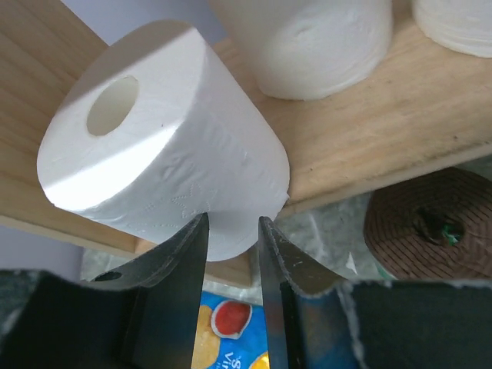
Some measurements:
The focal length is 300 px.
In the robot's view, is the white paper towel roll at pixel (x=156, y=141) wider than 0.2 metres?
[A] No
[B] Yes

A

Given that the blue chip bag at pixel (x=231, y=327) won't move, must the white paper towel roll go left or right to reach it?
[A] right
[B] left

A

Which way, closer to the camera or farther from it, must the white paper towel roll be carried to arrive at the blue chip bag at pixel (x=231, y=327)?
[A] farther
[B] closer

A

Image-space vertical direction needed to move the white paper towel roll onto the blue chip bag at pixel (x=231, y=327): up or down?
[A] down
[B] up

A

